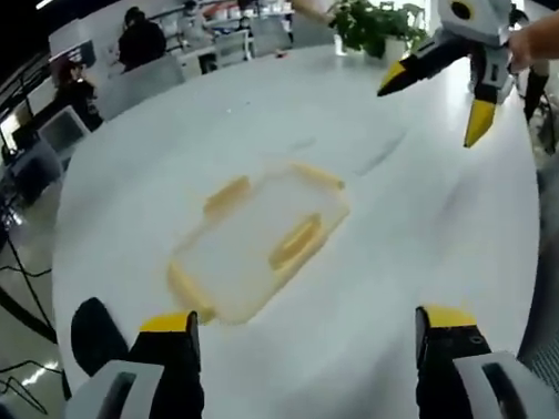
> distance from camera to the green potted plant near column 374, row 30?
0.566 m
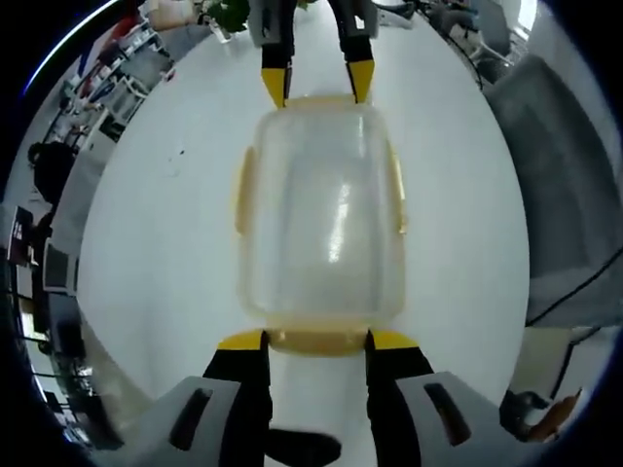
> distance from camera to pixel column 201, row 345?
0.217 m
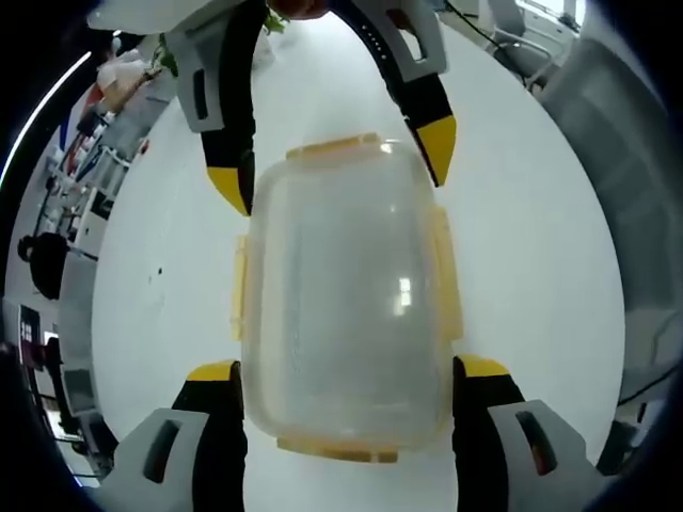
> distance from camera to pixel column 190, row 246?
0.241 m
